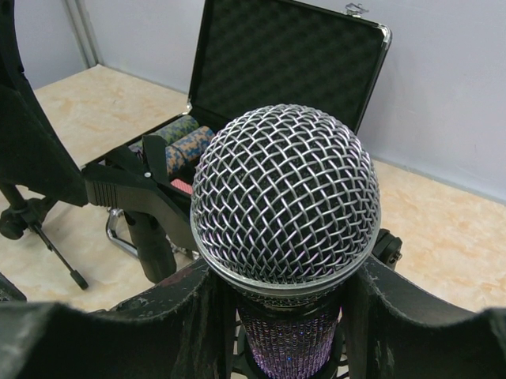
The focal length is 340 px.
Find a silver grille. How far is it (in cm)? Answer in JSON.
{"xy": [285, 201], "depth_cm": 7.9}
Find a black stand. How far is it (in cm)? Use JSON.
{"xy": [23, 217], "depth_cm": 39.2}
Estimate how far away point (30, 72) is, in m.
0.702
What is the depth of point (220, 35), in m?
0.546
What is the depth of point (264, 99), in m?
0.538
